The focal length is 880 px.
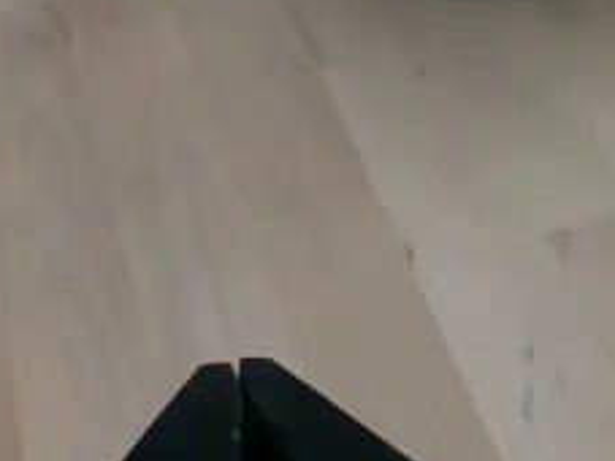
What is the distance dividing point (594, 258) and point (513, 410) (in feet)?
0.210

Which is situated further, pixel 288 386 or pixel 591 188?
pixel 591 188

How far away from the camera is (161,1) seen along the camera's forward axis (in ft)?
1.270

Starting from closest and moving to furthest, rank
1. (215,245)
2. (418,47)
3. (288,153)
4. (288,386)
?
(288,386), (215,245), (288,153), (418,47)

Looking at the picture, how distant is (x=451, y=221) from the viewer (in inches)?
12.76

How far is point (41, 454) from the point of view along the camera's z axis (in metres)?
0.270

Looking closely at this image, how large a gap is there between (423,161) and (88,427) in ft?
0.513

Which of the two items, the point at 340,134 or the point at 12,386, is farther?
the point at 340,134

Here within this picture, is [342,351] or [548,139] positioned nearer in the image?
[342,351]

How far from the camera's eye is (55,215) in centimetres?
32.2

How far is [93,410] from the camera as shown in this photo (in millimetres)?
279

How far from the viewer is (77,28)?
1.238 feet

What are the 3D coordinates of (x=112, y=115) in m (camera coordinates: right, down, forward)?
(-0.079, -0.047, 0.349)

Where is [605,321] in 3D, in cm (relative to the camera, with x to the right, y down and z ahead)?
(9.3, 2.9, 30.3)

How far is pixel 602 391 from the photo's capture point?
0.950ft

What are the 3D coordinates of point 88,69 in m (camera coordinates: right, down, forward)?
(-0.093, -0.068, 0.364)

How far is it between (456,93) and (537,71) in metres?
0.033

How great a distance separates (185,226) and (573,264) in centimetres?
13.3

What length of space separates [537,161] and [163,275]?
14.2cm

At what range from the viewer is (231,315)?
30.0cm

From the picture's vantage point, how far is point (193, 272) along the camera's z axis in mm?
309

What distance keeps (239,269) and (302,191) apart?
0.133ft

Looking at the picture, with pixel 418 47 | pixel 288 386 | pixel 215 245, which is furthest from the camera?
pixel 418 47
